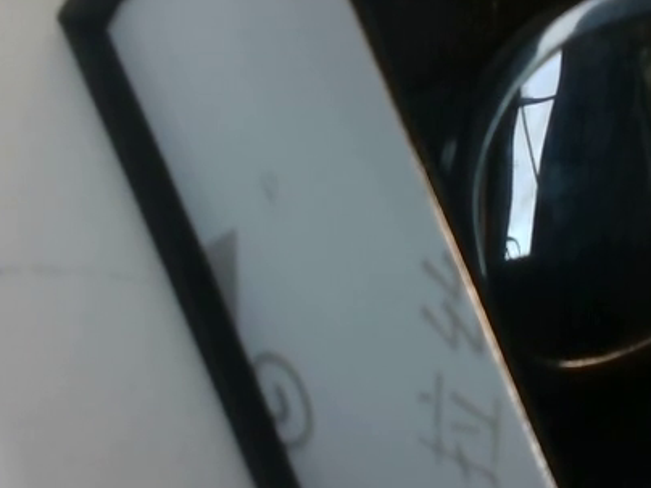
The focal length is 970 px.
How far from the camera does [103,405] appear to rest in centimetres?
8.5

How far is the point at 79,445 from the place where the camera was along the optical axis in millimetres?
83

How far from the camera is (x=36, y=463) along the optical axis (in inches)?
3.19

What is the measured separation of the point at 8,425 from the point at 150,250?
0.021m

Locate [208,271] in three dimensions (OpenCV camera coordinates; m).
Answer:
(-0.011, 0.003, 0.091)

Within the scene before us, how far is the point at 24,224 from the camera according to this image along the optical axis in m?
0.087

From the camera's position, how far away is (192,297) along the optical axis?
91 millimetres

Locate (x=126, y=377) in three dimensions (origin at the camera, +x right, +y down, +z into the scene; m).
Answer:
(-0.018, 0.012, 0.087)

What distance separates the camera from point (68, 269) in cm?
8.8

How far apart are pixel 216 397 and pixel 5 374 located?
0.019 m

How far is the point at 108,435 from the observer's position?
85mm

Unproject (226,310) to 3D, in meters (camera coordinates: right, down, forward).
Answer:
(-0.009, 0.006, 0.091)

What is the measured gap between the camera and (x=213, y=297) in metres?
0.091

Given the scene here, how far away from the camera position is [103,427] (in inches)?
3.34
